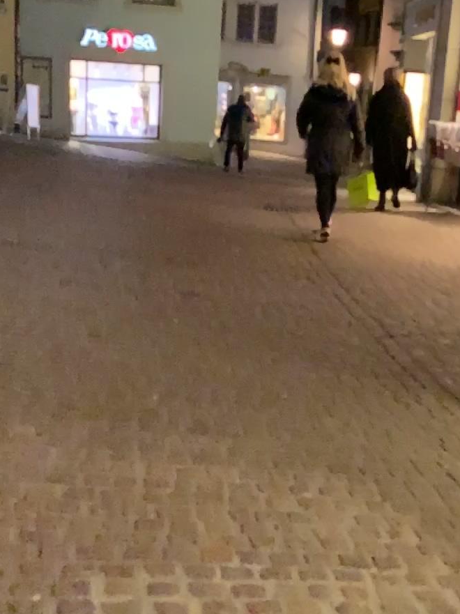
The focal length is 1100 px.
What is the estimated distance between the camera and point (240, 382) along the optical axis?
4.68 m

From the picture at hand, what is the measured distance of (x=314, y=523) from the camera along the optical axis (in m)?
3.32

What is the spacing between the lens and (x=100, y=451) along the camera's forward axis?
3.74m

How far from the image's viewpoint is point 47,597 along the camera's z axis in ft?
8.85

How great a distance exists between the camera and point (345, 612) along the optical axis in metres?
2.75

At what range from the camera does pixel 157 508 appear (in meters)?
3.32
